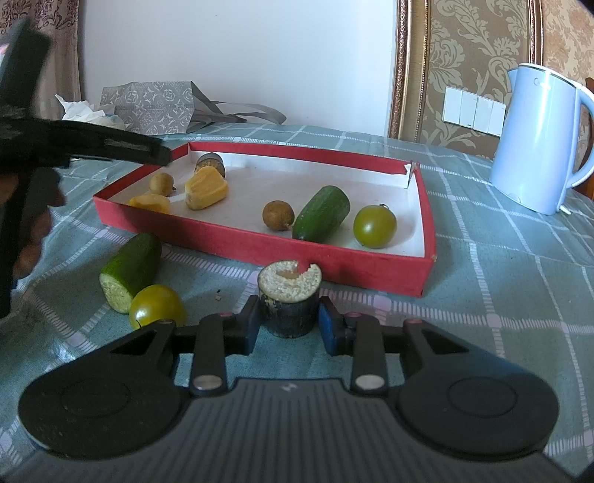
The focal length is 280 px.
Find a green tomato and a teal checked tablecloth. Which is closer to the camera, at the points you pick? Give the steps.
Green tomato: at (375, 227), depth ≈ 20.6 cm
Teal checked tablecloth: at (501, 297), depth ≈ 17.2 cm
Compare the depths: 17.2 < 20.6
Closer: teal checked tablecloth
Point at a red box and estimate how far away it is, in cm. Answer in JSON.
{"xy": [260, 247], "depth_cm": 18.9}
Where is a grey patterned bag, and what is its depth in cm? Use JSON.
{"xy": [152, 106], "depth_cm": 51.8}
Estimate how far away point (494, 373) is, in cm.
4.9
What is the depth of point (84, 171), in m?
0.40
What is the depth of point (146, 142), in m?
0.16
